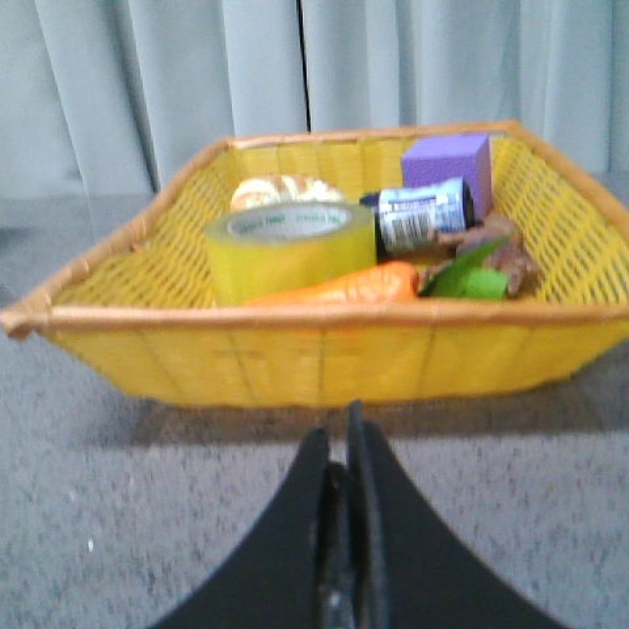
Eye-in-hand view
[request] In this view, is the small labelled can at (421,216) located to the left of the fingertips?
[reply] No
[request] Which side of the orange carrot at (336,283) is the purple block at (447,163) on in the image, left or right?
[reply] Right
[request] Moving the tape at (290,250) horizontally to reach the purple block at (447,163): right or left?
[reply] Right
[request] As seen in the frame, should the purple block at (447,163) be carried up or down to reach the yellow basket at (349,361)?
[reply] Down
